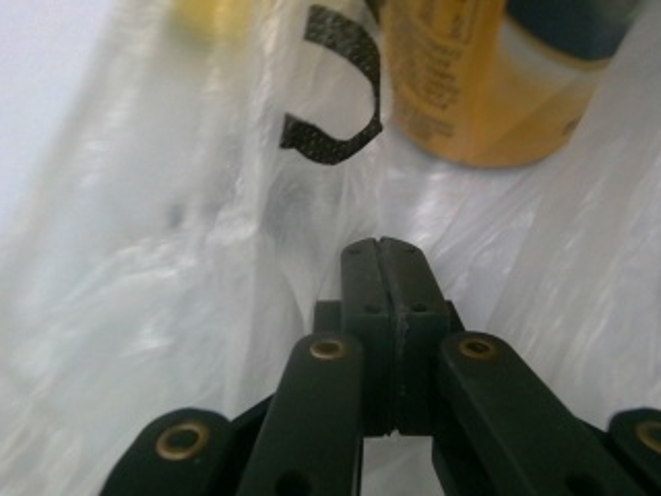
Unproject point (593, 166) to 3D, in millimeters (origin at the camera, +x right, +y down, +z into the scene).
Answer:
(81, -25, 137)

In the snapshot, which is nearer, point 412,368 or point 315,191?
point 412,368

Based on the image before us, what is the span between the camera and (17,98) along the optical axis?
6.28 inches

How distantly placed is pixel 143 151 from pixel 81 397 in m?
0.075

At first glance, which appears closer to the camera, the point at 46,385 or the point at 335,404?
the point at 335,404

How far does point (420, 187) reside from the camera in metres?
0.133

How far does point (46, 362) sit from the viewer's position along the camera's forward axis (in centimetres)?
10.8

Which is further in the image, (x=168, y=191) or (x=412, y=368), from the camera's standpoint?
(x=168, y=191)

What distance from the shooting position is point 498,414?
0.190 feet

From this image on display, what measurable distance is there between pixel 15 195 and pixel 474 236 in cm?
14.7

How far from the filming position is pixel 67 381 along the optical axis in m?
0.105

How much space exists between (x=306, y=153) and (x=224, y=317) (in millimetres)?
52

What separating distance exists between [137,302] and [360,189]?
6.8 centimetres

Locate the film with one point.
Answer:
(153, 257)

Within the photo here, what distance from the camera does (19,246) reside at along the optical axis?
13.3 cm

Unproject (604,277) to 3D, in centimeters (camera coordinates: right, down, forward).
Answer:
(7.7, 0.8, 12.5)

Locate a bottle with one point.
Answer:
(486, 83)

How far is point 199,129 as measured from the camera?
0.145 meters

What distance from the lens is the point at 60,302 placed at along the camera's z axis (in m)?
0.119
